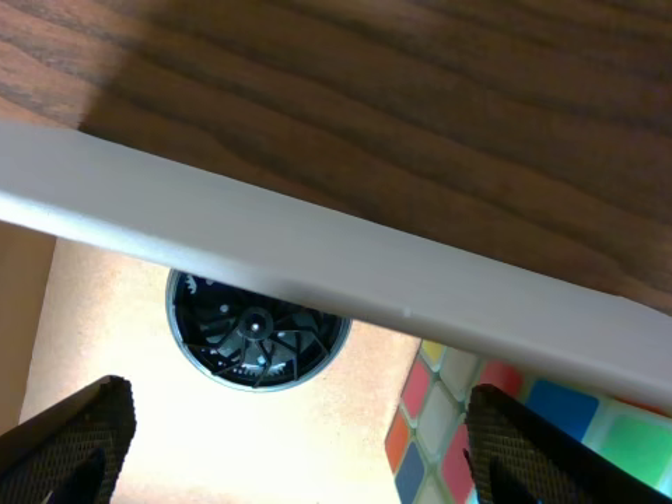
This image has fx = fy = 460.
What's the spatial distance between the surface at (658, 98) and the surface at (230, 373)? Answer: 159 mm
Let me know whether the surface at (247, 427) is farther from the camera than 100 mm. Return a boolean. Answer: True
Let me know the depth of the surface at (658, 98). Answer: 148 mm
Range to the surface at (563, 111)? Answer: 146 mm
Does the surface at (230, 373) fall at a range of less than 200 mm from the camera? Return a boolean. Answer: True
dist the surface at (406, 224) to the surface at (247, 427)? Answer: 88 mm
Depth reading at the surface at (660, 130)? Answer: 150 mm
